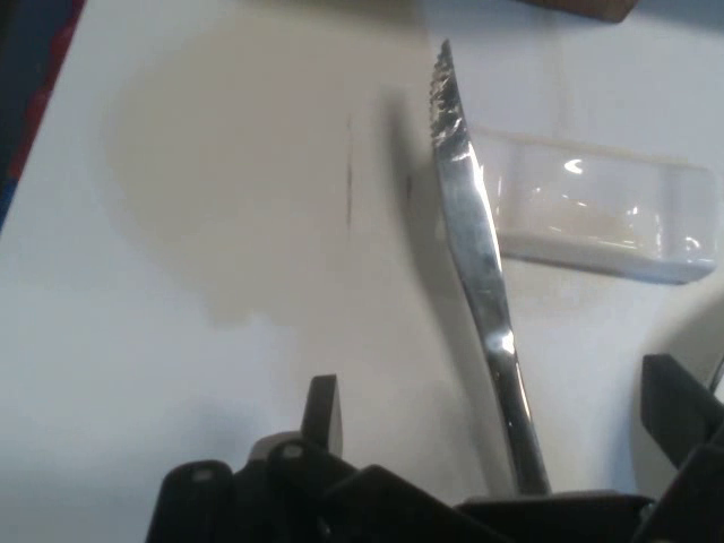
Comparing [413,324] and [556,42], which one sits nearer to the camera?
[413,324]

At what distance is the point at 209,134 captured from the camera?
259mm

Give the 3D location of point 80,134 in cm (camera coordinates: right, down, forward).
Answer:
(-10.5, -5.1, 25.6)

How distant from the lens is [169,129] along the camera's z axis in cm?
25.8

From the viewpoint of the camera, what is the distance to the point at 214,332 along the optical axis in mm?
242

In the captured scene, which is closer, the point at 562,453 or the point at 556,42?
the point at 562,453

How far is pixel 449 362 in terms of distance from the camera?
244 millimetres

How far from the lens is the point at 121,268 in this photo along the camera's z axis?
9.66 inches

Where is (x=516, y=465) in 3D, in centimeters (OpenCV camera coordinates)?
(5.2, 6.6, 23.1)

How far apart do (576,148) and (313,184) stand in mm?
98

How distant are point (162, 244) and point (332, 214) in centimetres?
6.2

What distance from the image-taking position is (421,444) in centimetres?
23.7

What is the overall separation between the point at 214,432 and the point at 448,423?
0.265ft

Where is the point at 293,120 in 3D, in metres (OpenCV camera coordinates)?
(-0.026, -0.058, 0.262)

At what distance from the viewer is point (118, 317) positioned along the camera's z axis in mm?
242

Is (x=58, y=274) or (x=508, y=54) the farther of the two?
(x=508, y=54)

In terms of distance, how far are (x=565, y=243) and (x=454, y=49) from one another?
0.090 metres

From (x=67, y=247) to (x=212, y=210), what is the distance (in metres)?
0.052

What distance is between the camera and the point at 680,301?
0.255 m

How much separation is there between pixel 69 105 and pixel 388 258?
5.21 inches

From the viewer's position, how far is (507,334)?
239mm
